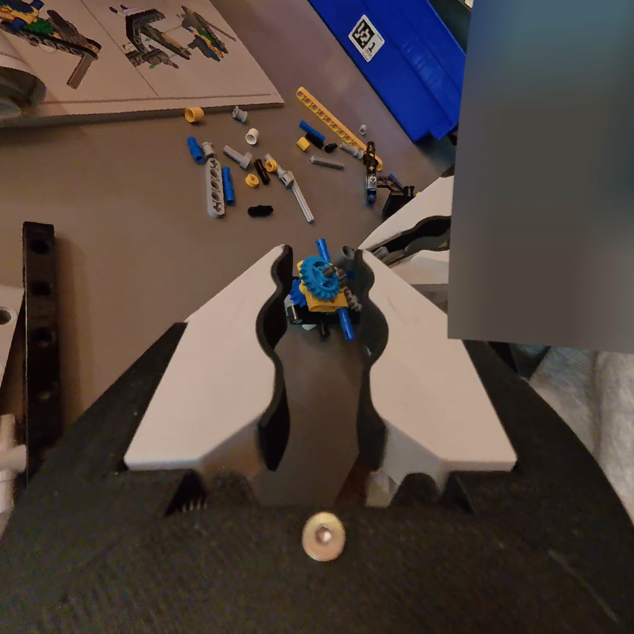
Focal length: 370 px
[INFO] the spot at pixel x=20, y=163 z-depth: 0.136 m.
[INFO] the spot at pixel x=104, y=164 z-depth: 0.158 m.
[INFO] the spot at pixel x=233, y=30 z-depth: 0.267 m.
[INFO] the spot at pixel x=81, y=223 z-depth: 0.143 m.
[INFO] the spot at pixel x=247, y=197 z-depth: 0.210 m.
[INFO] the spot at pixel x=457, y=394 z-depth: 0.076 m.
